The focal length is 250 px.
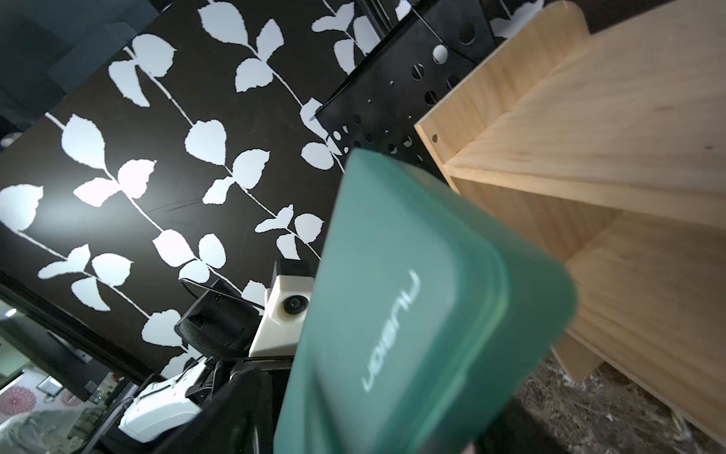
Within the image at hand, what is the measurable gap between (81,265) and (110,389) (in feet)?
0.939

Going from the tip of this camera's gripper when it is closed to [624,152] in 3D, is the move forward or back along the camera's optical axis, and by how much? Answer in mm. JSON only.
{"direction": "forward", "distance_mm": 27}

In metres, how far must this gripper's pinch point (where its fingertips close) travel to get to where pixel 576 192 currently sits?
0.139

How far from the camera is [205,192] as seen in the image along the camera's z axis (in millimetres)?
624

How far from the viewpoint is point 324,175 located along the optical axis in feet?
2.243

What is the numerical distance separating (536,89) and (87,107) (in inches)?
31.87

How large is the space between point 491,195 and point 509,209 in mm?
31

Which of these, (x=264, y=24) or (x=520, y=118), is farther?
(x=264, y=24)

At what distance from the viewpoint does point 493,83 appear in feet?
0.870

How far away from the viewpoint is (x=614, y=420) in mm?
366

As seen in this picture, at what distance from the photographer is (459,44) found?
34.9cm

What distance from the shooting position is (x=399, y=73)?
428 millimetres

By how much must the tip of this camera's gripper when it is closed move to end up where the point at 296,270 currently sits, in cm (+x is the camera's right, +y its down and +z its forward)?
(-5.3, -2.2, 11.6)

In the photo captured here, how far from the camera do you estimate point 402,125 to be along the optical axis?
1.600 ft

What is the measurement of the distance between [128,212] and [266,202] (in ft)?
1.003

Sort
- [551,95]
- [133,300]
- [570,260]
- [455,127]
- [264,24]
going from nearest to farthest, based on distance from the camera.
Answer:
[551,95] → [455,127] → [570,260] → [264,24] → [133,300]

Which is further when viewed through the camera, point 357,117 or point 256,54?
point 256,54

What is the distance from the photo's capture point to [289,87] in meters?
0.623

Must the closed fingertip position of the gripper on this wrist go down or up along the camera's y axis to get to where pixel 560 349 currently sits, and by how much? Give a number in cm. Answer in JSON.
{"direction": "down", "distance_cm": 11.6}

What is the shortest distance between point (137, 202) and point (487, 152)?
729 millimetres

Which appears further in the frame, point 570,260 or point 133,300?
point 133,300

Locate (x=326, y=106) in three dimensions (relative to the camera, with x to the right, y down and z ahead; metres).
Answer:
(-0.073, -0.261, 0.563)

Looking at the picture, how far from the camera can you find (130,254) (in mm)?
609

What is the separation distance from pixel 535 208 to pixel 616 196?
0.730 feet

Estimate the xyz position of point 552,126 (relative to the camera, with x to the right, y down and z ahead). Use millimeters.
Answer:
(140, -72, 184)

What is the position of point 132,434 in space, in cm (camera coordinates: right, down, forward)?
(-31.2, 25.8, 34.8)

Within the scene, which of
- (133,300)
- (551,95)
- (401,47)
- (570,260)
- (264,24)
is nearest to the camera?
(551,95)
